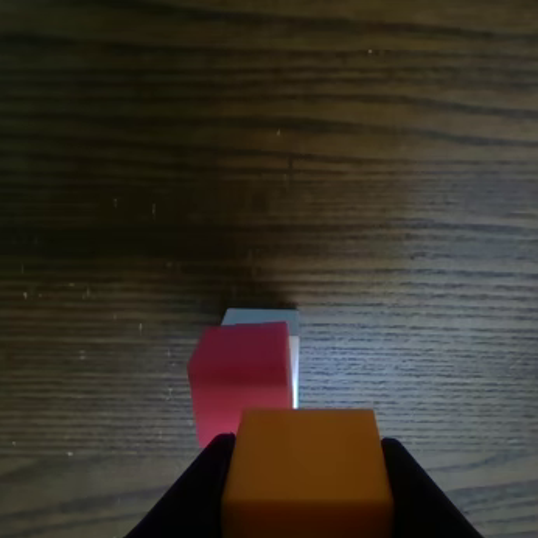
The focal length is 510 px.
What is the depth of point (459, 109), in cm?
16.6
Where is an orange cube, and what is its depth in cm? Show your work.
Position in the image: (305, 498)
Edges: (226, 484), (387, 484)
Apparent size = 387 - 226 = 161 px
Real size: about 2.5 cm
Depth = focal length * real size / apparent size = 510 * 2.5 / 161 = 7.9 cm
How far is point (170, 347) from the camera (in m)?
0.184
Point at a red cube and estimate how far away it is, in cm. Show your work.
Position in the image: (240, 359)
Edges: (191, 388), (290, 378)
Apparent size = sqrt((290 - 191)^2 + (388 - 378)^2) = 100 px
Real size: about 2.7 cm
Depth = focal length * real size / apparent size = 510 * 2.7 / 100 = 13.8 cm
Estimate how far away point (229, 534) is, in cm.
7.5
